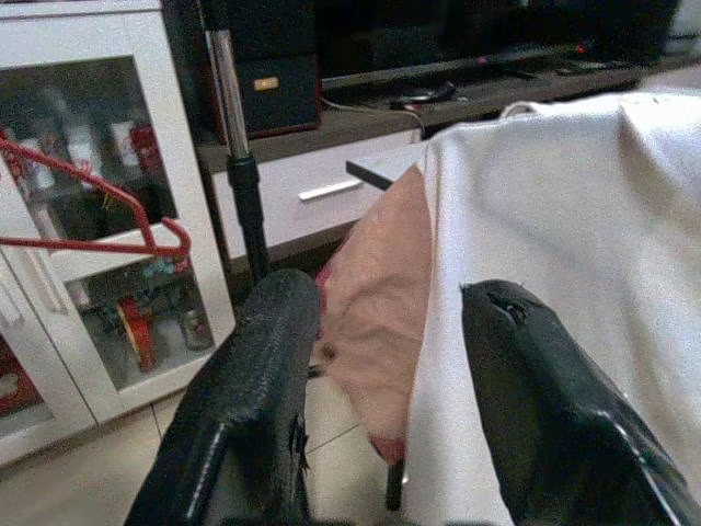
**Give the 3D distance separating the surface at x=447, y=106 and the surface at x=282, y=372. [centimetres]**
The surface at x=447, y=106 and the surface at x=282, y=372 sit about 114 cm from each other.

**Which is further off, the surface at x=398, y=233 or the surface at x=447, y=106?**
In terms of distance to the camera, between the surface at x=398, y=233 and the surface at x=447, y=106 the larger belongs to the surface at x=447, y=106.

**What's the as-the-crow-flies distance from the surface at x=458, y=99 to the surface at x=314, y=92 in centimetres?**
The straight-line distance between the surface at x=458, y=99 and the surface at x=314, y=92 is 43 cm.

**So is the surface at x=314, y=92 further from the camera than 50 cm, would you say? (yes/no)**
Yes

**The surface at x=387, y=175 closer than the surface at x=282, y=372? (yes/no)**
No

**How much depth separates the surface at x=277, y=384 from the surface at x=458, y=99 in centimetres?**
The surface at x=458, y=99 is farther from the camera than the surface at x=277, y=384 by 109 cm.

**In the actual world, the surface at x=387, y=175 is how far from the surface at x=398, y=233 in centimetres?**
The distance separating the surface at x=387, y=175 and the surface at x=398, y=233 is roughly 25 cm.

